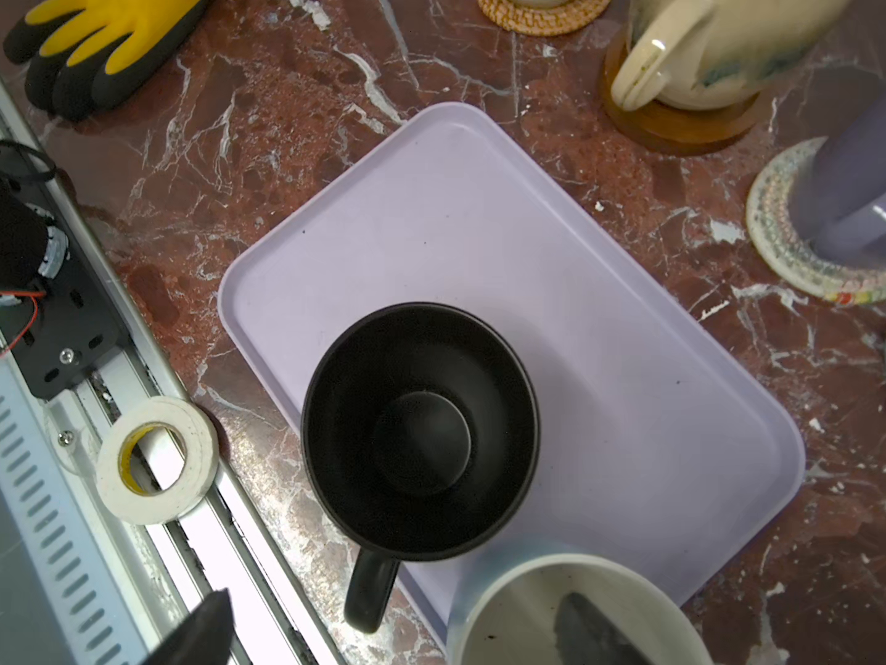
Move the end effector until it points at the brown wooden coaster at (x=669, y=129) — how far in each direction, sideways and vertical? -> Right 7.1 in, up 3.9 in
In the left-right direction, how far is the black mug at (x=418, y=409) from the fingers? -> Right 0.6 in
Describe the move, relative to the hand, that would put the fingertips at the beige mug at (x=706, y=50). -> Right 6.5 in, up 5.2 in, forward 8.2 in
